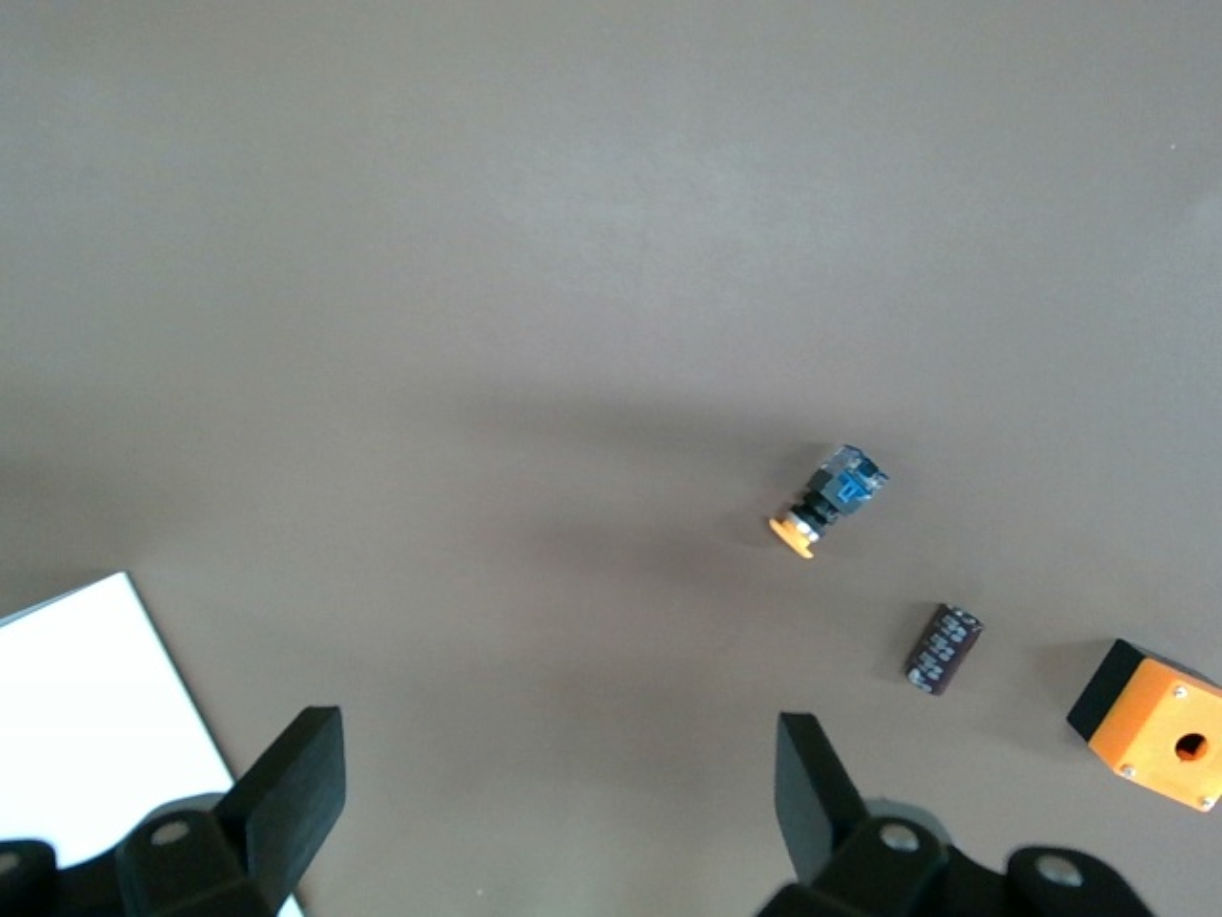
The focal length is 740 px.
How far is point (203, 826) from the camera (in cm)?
11.0
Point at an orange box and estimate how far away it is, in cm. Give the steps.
Pixel: (1152, 723)
Opposite edges: (1133, 782), (1185, 668)
Size in the image = sqrt((1185 - 1133)^2 + (782 - 668)^2) = 125 px
True size ≈ 8.6 cm
Depth = focal length * true size / size in the image = 740 * 8.6 / 125 = 50.9 cm
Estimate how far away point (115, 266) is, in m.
0.535
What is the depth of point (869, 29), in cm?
46.5
